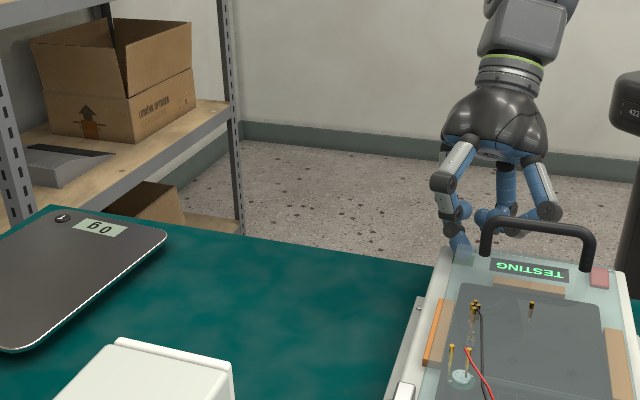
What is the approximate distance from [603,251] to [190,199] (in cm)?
155.6

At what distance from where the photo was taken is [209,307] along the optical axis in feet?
1.935

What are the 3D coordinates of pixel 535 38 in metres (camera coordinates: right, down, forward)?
(0.194, -0.145, 0.550)

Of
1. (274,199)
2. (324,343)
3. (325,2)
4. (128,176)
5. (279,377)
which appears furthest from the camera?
(325,2)

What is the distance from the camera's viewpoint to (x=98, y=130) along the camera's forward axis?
1.614 m

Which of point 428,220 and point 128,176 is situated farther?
point 428,220

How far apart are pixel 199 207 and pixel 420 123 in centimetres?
105.7

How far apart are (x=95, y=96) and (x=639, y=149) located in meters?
2.104

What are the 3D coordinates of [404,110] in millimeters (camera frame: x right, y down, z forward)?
(381, -403, 2752)

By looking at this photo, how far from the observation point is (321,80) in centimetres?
281.8

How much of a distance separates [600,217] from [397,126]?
948 millimetres

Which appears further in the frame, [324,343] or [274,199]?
[274,199]

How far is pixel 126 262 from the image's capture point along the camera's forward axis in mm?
631

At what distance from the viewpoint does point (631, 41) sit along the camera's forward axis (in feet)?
7.683

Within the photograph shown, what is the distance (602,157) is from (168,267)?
2346 millimetres

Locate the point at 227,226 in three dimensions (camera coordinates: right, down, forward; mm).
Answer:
(-314, 90, 2071)

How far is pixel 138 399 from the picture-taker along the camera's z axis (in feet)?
1.163

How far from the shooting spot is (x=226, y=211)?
2385mm

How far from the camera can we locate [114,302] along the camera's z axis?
0.599m

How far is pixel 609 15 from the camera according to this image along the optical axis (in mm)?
2328

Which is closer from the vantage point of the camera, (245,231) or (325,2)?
(245,231)

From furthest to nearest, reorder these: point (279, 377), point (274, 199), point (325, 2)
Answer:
point (325, 2), point (274, 199), point (279, 377)

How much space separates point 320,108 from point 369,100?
0.800 feet
